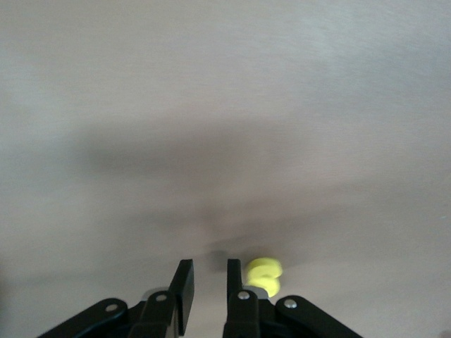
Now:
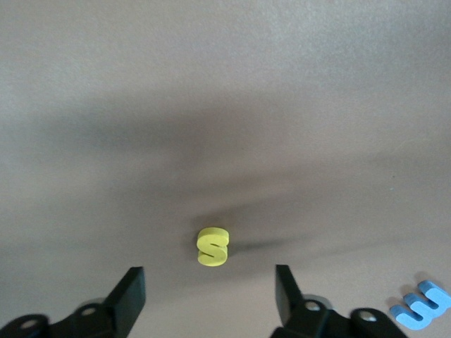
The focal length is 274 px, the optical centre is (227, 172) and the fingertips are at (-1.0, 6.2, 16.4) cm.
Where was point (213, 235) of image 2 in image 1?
[264, 267]
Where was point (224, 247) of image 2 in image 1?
[276, 278]
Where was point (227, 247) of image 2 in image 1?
[279, 278]
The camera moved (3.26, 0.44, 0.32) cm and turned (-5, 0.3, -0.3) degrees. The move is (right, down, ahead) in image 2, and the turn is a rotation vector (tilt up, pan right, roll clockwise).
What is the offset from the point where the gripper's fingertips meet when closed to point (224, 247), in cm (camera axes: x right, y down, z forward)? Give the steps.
Same point in image 1: (276, 278)
Lens distortion: small
Without the rotation = (276, 278) rotated by (5, -0.3, 0.3) degrees = (273, 252)
Disparity in x = 273 - 224 = 49 px
Pixels from centre = 273 - 227 = 46 px
Depth = (focal length × move right - pixels from centre × move ahead) / disparity = (274 × 3.26 - 46 × 0.32) / 49 = (893.24 - 14.72) / 49 = 878.52 / 49 = 17.9 cm
Right of the camera = (x - centre x) × depth / focal length = (224 - 227) × 17.9 / 274 = -0.2 cm
Down from the camera = (y - centre y) × depth / focal length = (247 - 172) × 17.9 / 274 = 4.9 cm
From the fingertips = (right, down, depth) - fingertips = (-0.2, 4.9, 17.9) - (-1.0, 6.2, 16.4) = (0.8, -1.3, 1.5) cm
Would closing now pinch that exact spot? no
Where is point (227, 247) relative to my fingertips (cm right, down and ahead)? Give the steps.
Same point in image 1: (279, 278)
Lens distortion: small
Without the rotation = (279, 278) rotated by (5, -0.3, 0.3) degrees = (276, 252)
Disparity in x = 276 - 227 = 49 px
Pixels from centre = 276 - 227 = 49 px
Depth = (focal length × move right - pixels from centre × move ahead) / disparity = (274 × 3.26 - 49 × 0.32) / 49 = (893.24 - 15.68) / 49 = 877.56 / 49 = 17.9 cm
Right of the camera = (x - centre x) × depth / focal length = (227 - 227) × 17.9 / 274 = 0.0 cm
Down from the camera = (y - centre y) × depth / focal length = (247 - 172) × 17.9 / 274 = 4.9 cm
From the fingertips = (right, down, depth) - fingertips = (0.0, 4.9, 17.9) - (-1.0, 6.2, 16.4) = (1.0, -1.3, 1.5) cm
Would closing now pinch that exact spot? no
